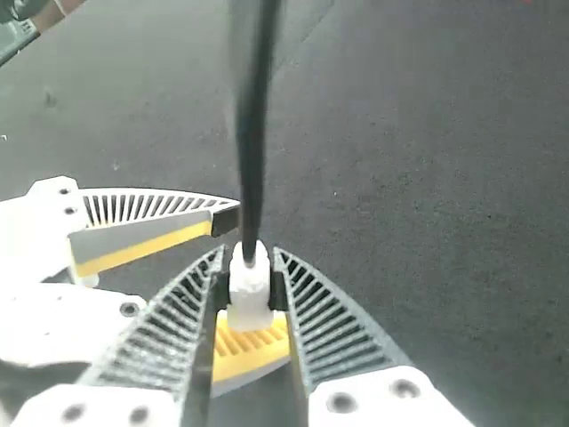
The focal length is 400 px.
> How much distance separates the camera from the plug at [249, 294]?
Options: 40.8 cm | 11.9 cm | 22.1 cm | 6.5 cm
11.9 cm
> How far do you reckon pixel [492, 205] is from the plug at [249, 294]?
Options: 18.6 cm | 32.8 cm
18.6 cm
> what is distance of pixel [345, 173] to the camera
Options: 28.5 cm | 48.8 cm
28.5 cm
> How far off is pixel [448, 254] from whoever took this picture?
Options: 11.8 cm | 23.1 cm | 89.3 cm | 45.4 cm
23.1 cm
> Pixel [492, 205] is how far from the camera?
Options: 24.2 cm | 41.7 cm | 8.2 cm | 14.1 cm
24.2 cm
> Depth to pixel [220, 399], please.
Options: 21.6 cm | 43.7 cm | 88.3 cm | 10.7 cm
21.6 cm
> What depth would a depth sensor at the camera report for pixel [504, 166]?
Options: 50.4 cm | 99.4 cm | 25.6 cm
25.6 cm
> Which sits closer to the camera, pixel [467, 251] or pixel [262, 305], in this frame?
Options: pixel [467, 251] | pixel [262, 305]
pixel [262, 305]
